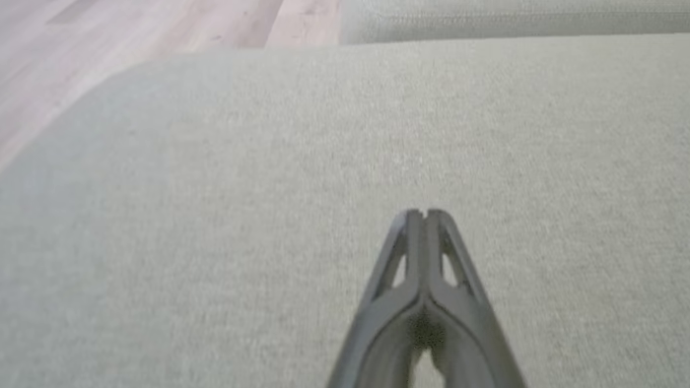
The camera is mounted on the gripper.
Prompt: How far does the surface at [433, 62] lie from the point of view of this shot? Reply in plain English.
Response: Depth: 0.408 m.

Prompt: Of the surface at [392, 79] and the surface at [243, 330], is the latter farther from the camera? (Y/N)
Response: N.

Prompt: Tell me if the surface at [162, 338] is farther away than the surface at [618, 380]. (Y/N)
Response: Y.

